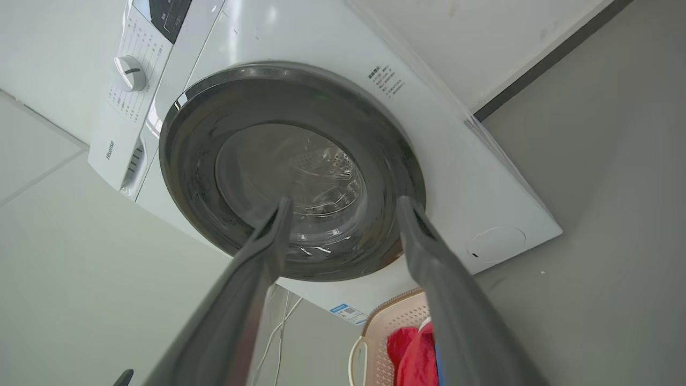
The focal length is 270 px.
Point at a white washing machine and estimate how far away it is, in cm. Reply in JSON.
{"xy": [272, 101], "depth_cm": 38.0}
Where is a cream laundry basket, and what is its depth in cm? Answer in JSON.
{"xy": [403, 311], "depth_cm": 61.9}
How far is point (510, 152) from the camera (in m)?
0.797
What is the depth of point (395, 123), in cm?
38.0
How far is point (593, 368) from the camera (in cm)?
39.5
